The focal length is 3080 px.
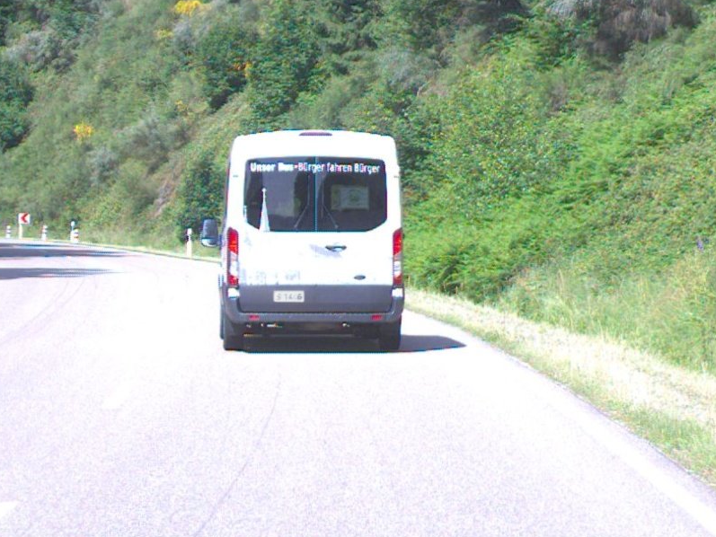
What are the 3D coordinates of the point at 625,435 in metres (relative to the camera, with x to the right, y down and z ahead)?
(1.84, 1.13, 21.09)

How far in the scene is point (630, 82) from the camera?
240ft

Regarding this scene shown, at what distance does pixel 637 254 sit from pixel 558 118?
73.3 ft

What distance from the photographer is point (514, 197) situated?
226 feet

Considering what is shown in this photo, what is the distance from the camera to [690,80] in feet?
215

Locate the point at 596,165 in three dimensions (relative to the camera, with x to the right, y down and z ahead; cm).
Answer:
(494, -211, 6369)

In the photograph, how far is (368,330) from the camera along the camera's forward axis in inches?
1345

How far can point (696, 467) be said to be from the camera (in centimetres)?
1862

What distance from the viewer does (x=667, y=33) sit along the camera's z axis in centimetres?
7728

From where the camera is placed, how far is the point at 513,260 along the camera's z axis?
193ft

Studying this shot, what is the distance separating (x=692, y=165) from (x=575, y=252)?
2.79m

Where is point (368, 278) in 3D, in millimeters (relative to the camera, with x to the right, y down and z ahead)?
(115, 114, 33216)

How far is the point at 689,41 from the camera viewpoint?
69.5 metres

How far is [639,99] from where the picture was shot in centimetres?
7292
